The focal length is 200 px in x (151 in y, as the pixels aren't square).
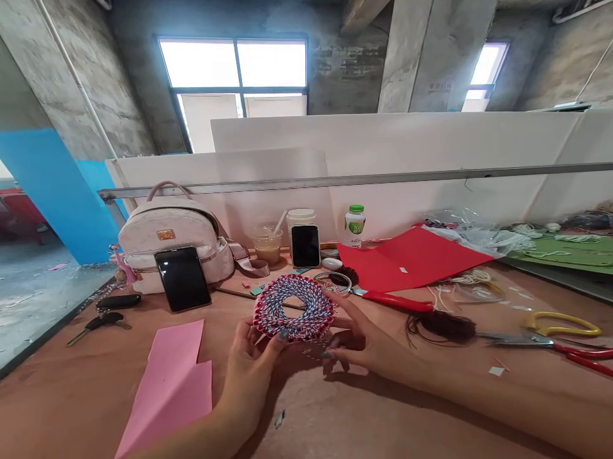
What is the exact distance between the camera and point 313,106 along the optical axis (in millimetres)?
3266

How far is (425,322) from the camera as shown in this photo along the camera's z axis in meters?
0.390

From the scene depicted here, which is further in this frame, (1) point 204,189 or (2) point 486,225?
(2) point 486,225

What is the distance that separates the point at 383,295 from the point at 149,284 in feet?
1.592

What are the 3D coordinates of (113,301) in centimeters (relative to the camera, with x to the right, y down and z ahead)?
(-42.6, 21.3, 39.6)

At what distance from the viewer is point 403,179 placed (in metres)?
0.666

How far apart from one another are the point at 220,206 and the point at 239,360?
1.685 feet

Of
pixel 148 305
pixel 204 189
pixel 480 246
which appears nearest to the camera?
pixel 148 305

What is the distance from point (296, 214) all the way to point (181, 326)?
0.411 metres

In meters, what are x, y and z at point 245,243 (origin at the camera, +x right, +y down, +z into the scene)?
(-0.209, 0.061, 0.660)

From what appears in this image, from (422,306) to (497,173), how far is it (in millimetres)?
659

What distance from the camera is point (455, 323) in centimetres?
38.0

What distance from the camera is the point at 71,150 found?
51.99 inches

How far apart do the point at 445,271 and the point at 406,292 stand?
142mm

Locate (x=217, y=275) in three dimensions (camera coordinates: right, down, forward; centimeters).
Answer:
(-21.4, 14.6, 45.8)

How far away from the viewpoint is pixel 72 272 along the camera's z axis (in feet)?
6.706

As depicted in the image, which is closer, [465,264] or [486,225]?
[465,264]

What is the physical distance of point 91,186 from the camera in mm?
1562

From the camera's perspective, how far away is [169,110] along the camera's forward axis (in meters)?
2.592

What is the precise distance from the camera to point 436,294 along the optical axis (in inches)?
18.84

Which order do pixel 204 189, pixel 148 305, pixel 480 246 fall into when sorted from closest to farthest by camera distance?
1. pixel 148 305
2. pixel 204 189
3. pixel 480 246

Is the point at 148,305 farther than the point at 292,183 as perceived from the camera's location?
No

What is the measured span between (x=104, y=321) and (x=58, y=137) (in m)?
1.938
